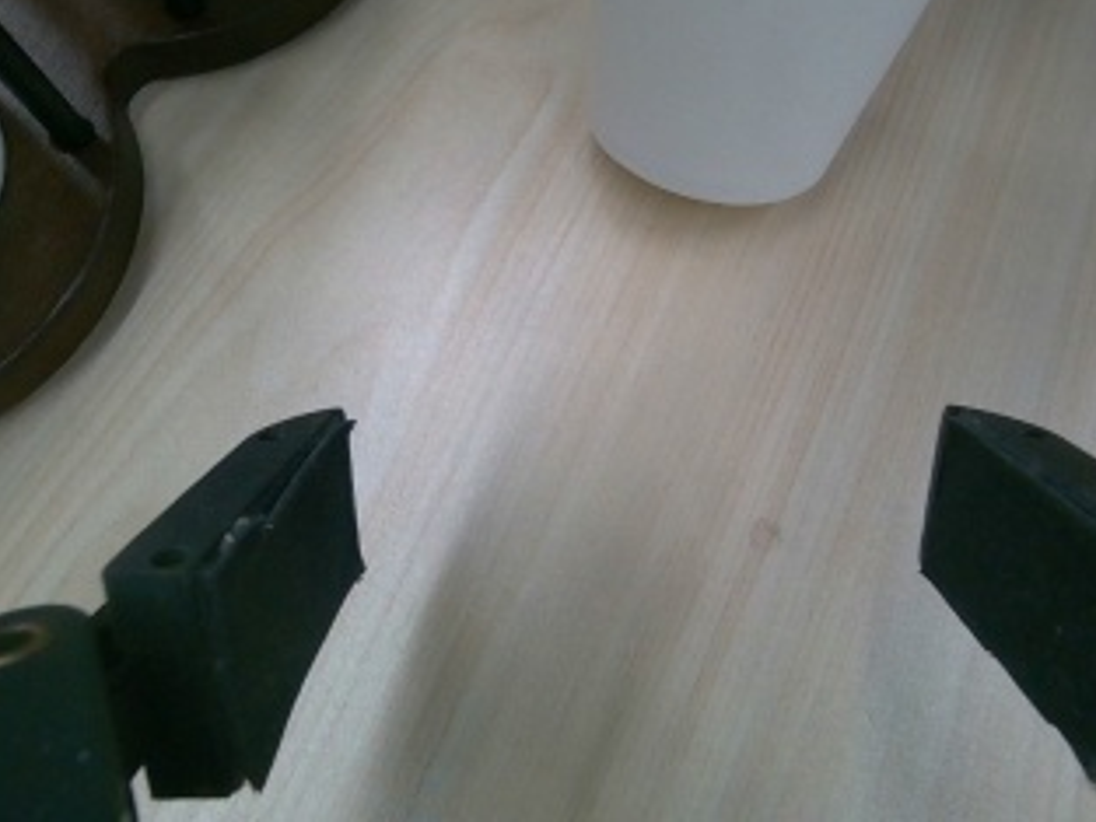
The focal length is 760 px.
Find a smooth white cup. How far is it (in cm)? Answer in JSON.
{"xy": [740, 68], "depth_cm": 12.5}
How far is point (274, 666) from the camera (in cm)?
7.3
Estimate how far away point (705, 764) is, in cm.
13.1
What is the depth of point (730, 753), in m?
0.132
